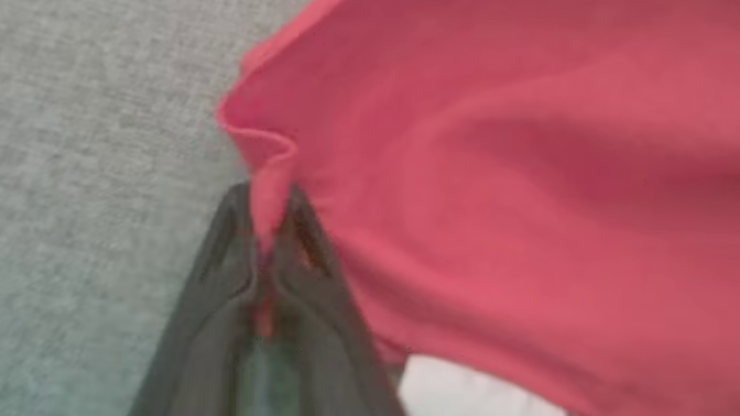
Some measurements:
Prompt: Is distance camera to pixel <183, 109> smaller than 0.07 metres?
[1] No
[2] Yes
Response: [1] No

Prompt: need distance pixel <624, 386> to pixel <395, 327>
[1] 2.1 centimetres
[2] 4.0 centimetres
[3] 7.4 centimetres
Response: [2] 4.0 centimetres

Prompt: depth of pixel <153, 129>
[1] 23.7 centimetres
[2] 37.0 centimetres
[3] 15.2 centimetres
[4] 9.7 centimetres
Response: [4] 9.7 centimetres

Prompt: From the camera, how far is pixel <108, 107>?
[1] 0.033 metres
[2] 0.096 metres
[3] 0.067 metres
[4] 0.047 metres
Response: [2] 0.096 metres

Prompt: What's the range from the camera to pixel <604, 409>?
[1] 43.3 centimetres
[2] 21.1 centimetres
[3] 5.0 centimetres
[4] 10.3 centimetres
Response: [4] 10.3 centimetres

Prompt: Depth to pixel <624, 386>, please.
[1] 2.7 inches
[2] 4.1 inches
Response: [2] 4.1 inches

